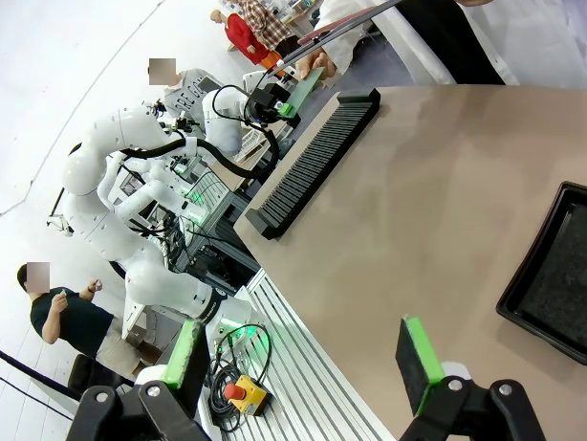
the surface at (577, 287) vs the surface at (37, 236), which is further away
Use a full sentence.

Comparing the surface at (577, 287) with the surface at (37, 236), the object at greater depth is the surface at (37, 236).

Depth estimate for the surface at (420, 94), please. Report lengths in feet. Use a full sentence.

The range from the camera to the surface at (420, 94) is 2.5 feet.

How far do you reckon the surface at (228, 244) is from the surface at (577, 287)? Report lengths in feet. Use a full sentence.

In the real scene, the surface at (228, 244) and the surface at (577, 287) are separated by 6.5 feet, point to point.

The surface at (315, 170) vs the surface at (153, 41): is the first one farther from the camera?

No

